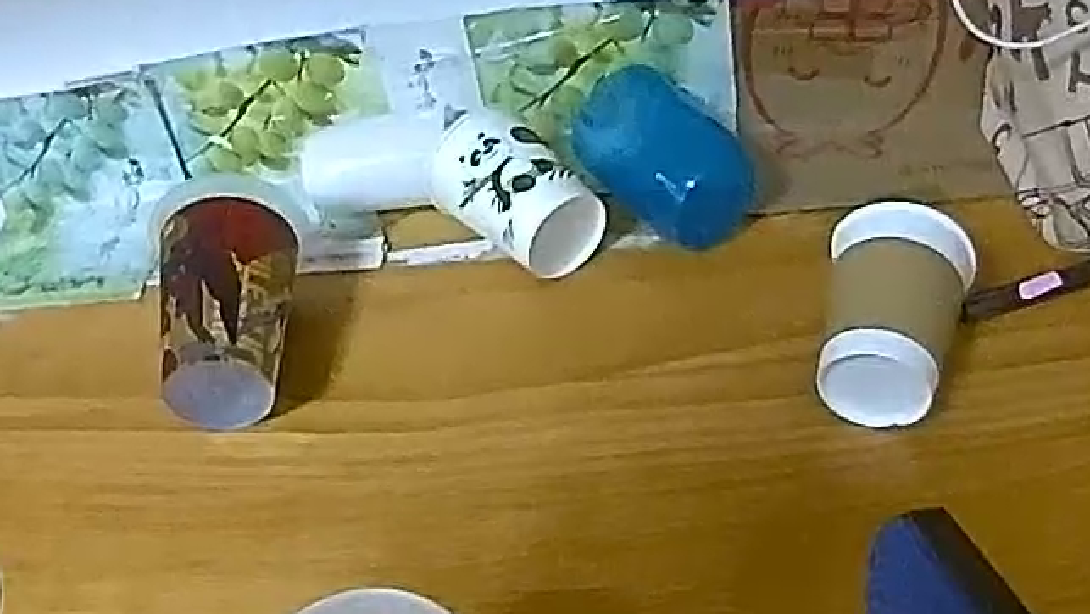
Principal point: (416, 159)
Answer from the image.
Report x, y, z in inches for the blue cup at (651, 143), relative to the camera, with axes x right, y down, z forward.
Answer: 4.6, -1.5, 21.8
